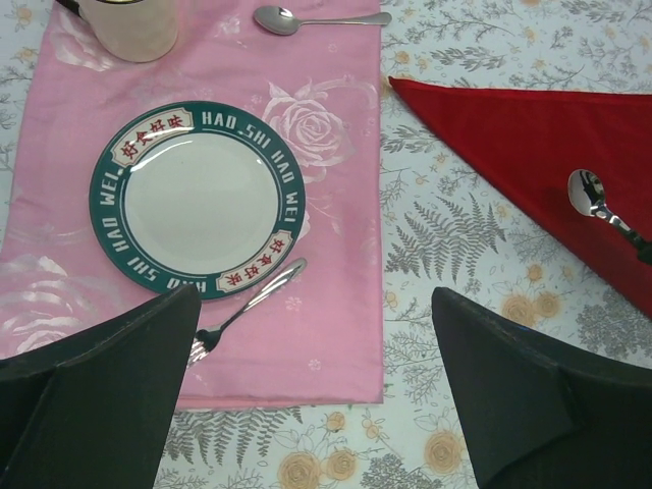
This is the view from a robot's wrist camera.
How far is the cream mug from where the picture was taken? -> around 36.6 cm
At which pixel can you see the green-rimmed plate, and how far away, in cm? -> (199,199), 39.5 cm
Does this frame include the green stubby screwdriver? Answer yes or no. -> no
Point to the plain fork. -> (250,307)
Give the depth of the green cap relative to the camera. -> This image doesn't seem to have a green cap in it.
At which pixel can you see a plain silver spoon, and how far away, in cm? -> (277,19), 44.8 cm
